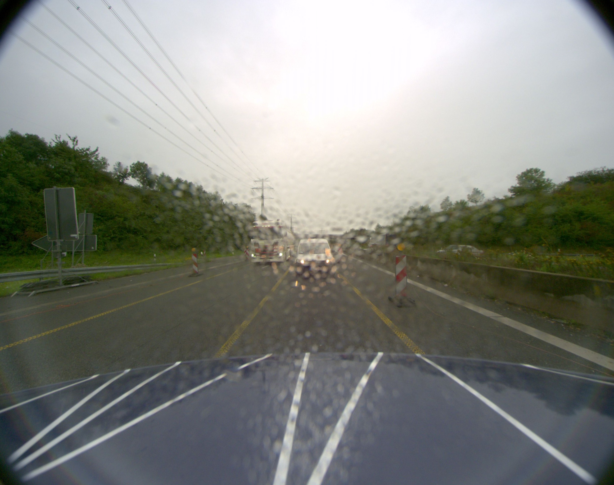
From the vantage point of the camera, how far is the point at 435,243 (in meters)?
57.6

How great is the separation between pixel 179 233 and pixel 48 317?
30559mm

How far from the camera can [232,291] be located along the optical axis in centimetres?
782

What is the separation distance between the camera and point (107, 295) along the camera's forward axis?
7.76 metres

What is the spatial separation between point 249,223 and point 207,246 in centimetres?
3797

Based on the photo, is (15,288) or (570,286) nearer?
(570,286)

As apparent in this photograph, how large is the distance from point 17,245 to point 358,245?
118ft

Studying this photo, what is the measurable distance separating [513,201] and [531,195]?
588cm

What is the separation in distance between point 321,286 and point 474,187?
80.9 m

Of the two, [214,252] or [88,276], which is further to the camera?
[214,252]

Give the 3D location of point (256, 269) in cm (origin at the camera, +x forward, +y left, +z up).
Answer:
(1438, 344, -165)

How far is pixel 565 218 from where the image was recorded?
36.8m

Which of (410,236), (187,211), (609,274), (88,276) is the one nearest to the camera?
(609,274)

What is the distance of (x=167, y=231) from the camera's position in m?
30.5

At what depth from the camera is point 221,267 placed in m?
16.2

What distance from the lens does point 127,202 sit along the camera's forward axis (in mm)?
26508

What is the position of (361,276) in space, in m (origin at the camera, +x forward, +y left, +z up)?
(10.57, -2.60, -1.54)

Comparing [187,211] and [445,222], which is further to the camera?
[445,222]

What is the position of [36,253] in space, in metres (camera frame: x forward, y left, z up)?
(19.89, 25.11, -0.82)

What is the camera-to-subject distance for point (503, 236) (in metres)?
42.2

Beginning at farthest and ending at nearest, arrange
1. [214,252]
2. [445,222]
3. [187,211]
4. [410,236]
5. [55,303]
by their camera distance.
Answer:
1. [410,236]
2. [445,222]
3. [187,211]
4. [214,252]
5. [55,303]

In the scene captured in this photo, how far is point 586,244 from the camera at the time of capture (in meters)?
34.6

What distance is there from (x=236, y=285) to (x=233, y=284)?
1.29ft
